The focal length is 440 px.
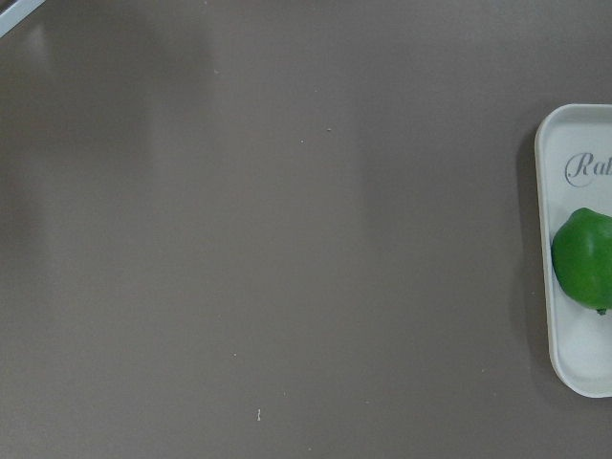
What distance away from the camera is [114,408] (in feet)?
0.954

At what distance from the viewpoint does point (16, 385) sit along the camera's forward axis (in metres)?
0.284

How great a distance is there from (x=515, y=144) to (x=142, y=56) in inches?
11.16

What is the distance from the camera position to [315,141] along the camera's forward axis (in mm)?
322

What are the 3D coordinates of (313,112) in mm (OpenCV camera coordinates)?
(5, -87, 324)

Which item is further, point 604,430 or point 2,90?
point 604,430

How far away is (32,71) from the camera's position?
0.983 feet

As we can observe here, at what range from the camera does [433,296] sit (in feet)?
1.069

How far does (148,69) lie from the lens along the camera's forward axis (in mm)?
310

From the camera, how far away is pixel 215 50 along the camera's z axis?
1.042 feet

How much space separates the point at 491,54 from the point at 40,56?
328 millimetres

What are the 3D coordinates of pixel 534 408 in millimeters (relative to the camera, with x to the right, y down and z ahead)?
(169, 132, 330)

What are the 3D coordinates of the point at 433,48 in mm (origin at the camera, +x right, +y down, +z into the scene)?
(97, -141, 340)

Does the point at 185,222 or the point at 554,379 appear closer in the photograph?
the point at 185,222

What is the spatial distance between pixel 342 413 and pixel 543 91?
291 millimetres

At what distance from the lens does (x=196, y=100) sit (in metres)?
0.313

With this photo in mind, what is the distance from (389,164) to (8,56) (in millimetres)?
273

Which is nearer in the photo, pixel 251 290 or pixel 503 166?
pixel 251 290

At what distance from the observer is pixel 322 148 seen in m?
0.323

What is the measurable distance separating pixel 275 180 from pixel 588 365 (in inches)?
10.82

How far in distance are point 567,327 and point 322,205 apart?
8.19 inches
